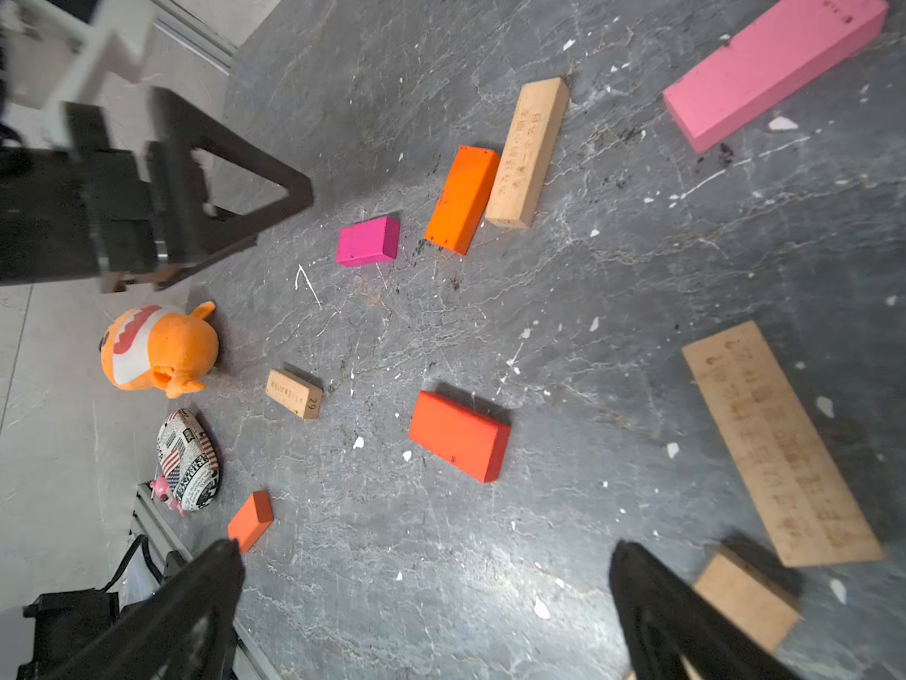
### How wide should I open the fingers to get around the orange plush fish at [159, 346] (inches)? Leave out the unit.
4.3

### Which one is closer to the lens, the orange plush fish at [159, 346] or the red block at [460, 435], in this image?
red block

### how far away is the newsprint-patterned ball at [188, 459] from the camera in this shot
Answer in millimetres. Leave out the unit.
449

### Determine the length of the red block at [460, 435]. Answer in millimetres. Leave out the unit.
61

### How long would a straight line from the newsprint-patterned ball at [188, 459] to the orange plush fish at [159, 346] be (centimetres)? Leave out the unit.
13.5

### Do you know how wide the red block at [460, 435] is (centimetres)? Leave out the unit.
3.2

